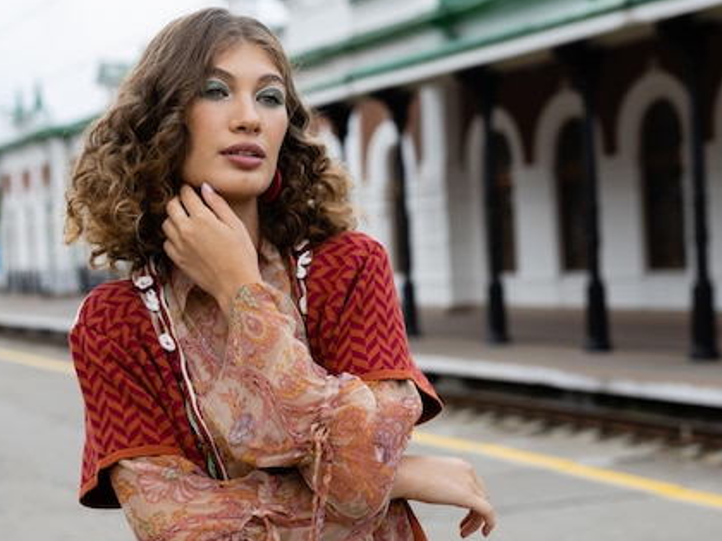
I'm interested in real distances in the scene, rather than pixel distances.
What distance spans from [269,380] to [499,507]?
23.7 feet

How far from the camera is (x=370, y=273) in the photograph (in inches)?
81.7

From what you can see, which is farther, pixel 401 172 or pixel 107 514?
pixel 401 172

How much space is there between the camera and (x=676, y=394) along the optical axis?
12005mm

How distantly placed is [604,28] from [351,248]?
506 inches

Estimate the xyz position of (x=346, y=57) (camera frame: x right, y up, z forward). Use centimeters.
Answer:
(-28, 415, 2711)

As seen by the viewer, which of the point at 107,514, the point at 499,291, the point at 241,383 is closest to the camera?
the point at 241,383

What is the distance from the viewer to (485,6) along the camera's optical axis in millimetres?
22829

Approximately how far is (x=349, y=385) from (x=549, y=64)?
21110 mm

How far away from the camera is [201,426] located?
1.98 meters

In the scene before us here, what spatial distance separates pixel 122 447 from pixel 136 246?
31cm

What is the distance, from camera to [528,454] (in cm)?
1129

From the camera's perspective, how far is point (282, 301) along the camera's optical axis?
6.59 feet

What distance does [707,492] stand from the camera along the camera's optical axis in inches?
361

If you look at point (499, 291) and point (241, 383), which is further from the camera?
point (499, 291)

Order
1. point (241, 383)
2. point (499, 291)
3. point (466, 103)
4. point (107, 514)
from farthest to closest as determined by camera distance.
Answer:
point (466, 103)
point (499, 291)
point (107, 514)
point (241, 383)

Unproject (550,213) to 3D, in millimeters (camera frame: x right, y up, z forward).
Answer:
(3159, 943, 23091)

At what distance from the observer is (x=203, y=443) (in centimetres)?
201

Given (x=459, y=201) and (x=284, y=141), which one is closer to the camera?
(x=284, y=141)

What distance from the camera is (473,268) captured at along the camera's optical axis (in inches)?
1001

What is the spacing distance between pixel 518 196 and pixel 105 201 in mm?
22137

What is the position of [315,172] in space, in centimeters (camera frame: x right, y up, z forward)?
(-7, 15, 219)

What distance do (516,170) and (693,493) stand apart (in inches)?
593
